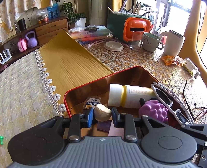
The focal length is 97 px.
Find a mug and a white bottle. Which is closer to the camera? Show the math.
Mug: at (151, 41), depth ≈ 35.1 cm
White bottle: at (130, 95), depth ≈ 16.7 cm
Compare the depths: 16.7 < 35.1
Closer: white bottle
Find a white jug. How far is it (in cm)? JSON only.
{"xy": [173, 42], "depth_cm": 32.3}
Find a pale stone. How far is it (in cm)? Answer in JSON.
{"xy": [102, 112], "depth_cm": 13.5}
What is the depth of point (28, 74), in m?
0.275
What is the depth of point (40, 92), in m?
0.229
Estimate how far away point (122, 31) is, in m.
0.368
